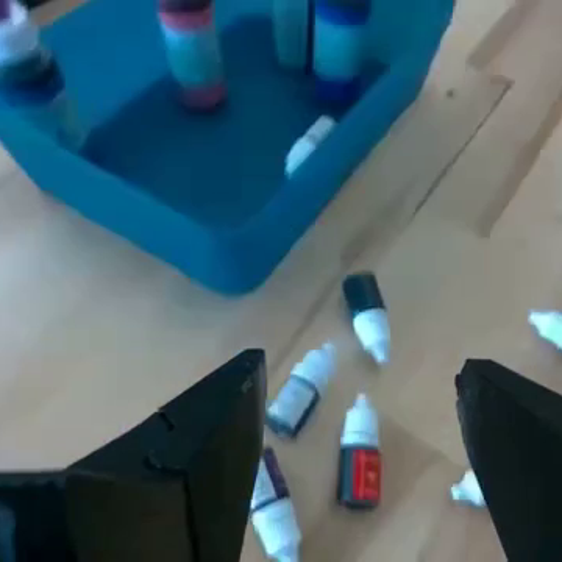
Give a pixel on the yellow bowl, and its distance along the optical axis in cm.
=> Yellow bowl not visible
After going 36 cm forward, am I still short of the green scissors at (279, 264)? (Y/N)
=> Green scissors not visible
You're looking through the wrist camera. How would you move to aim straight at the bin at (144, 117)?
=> Left by 13.7 cm and up by 4.6 cm
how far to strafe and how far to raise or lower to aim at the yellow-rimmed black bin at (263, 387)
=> No yellow-rimmed black bin visible
